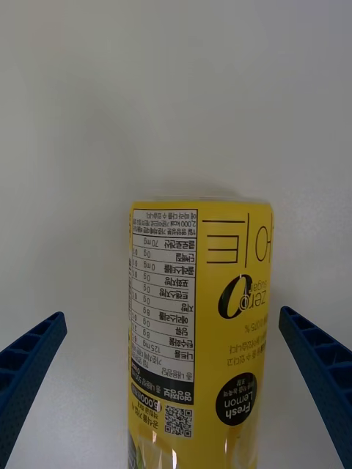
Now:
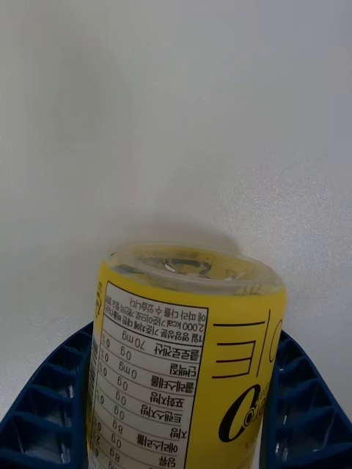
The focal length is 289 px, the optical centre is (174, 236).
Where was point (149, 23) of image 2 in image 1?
[178, 36]
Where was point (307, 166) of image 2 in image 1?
[310, 135]
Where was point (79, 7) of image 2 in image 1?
[125, 30]
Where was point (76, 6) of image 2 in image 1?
[123, 29]
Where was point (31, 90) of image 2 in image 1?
[90, 93]
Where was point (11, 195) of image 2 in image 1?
[75, 175]
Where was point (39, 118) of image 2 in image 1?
[96, 114]
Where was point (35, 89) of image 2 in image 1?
[93, 93]
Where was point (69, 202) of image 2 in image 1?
[120, 178]
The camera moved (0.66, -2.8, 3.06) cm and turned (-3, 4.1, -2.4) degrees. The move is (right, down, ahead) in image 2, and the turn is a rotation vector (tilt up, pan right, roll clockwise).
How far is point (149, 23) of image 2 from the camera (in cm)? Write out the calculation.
Match in image 1: (178, 36)
Lens distortion: small
Corrected for the turn = (178, 36) rotated by (3, -4.1, 2.4) degrees = (166, 13)
Disparity in x = 166 - 149 = 17 px
Pixels from centre = 166 - 174 = -8 px
Depth = (focal length * move right - pixels from centre * move ahead) / disparity = (289 * 0.66 - (-8) * 3.06) / 17 = (190.74 - (-24.48)) / 17 = 215.22 / 17 = 12.7 cm
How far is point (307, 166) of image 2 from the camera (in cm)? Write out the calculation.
Match in image 1: (310, 135)
Lens distortion: small
Corrected for the turn = (310, 135) rotated by (3, -4.1, 2.4) degrees = (292, 126)
Disparity in y = 126 - 166 = -40 px
Pixels from centre = 126 - 236 = -110 px
Depth = (focal length * move down - pixels from centre * move ahead) / disparity = (289 * (-2.8) - (-110) * 3.06) / (-40) = (-809.2 - (-336.6)) / (-40) = -472.6 / (-40) = 11.8 cm
